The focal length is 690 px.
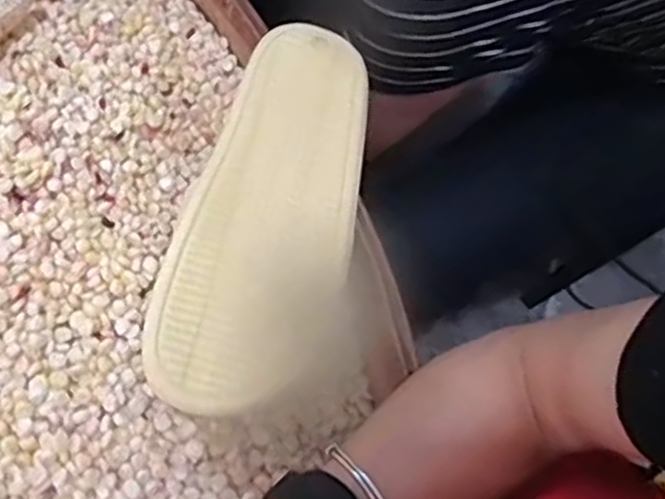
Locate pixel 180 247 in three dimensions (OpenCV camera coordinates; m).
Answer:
(-0.085, -0.001, 0.378)

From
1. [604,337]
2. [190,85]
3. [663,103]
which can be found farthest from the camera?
[663,103]

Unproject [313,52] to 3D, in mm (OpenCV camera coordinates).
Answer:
(-13, -124, 429)

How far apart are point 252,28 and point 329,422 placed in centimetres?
25.9

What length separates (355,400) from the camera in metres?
0.439

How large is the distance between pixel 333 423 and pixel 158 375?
4.70 inches

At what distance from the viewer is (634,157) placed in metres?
0.784

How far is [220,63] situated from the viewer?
1.560 feet

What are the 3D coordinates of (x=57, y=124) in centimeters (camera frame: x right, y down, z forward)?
(-17.5, -7.9, 41.5)

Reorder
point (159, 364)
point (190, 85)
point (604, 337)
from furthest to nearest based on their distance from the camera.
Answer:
1. point (190, 85)
2. point (159, 364)
3. point (604, 337)

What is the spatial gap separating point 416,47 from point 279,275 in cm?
22.7

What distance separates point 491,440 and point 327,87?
219 mm

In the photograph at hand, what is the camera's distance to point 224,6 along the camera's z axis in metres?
0.461

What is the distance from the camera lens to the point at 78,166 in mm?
414

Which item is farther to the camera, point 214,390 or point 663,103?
point 663,103

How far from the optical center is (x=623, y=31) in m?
0.571

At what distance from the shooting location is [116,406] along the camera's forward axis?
37.6 centimetres

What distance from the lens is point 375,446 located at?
0.335 m

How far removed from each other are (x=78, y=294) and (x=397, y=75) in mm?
291

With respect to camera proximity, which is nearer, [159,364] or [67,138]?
[159,364]

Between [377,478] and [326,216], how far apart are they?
146mm

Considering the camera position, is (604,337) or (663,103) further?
(663,103)

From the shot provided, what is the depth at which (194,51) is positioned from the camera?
18.66 inches
